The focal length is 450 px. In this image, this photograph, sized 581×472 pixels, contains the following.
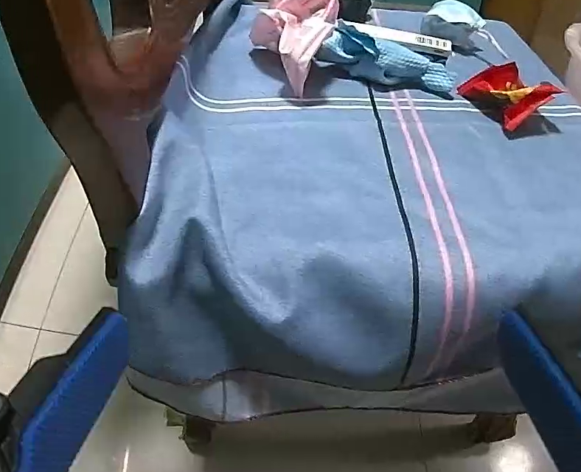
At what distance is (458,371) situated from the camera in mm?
297

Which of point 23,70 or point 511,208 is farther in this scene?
point 511,208

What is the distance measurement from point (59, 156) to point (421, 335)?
848mm

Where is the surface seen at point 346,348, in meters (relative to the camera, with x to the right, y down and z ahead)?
(0.033, 0.068, 0.266)

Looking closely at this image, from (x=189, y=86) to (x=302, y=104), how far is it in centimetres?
9.8

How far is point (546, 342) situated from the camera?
0.09 m

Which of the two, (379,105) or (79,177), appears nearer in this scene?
(79,177)

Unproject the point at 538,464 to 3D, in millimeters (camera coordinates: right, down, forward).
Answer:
(359, 354, 540)

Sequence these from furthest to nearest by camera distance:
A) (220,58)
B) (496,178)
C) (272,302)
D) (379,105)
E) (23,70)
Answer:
1. (220,58)
2. (379,105)
3. (496,178)
4. (272,302)
5. (23,70)

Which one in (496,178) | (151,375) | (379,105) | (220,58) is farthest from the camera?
(220,58)

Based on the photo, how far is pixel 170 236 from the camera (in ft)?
0.82

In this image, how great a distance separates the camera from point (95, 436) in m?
0.56

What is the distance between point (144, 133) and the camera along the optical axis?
23.9cm

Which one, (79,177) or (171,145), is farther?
(171,145)

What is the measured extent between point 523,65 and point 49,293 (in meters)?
0.80

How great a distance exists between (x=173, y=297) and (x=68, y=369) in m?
0.17

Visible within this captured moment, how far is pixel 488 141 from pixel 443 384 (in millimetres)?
199

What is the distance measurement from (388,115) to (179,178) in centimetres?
19.0

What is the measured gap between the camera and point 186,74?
35.1 centimetres

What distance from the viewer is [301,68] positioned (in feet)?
1.14

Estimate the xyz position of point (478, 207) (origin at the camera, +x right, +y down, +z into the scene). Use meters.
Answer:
(0.129, -0.018, 0.293)

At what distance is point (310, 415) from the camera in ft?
1.99

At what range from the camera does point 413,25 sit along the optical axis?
50.5 cm
